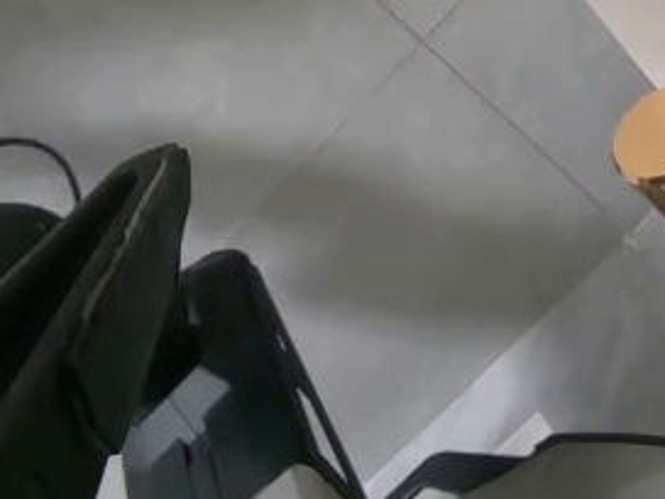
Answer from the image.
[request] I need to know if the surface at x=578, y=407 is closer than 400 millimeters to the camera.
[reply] no
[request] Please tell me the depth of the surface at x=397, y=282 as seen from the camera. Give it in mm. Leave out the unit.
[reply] 890
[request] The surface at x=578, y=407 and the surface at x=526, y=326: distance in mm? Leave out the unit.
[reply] 117
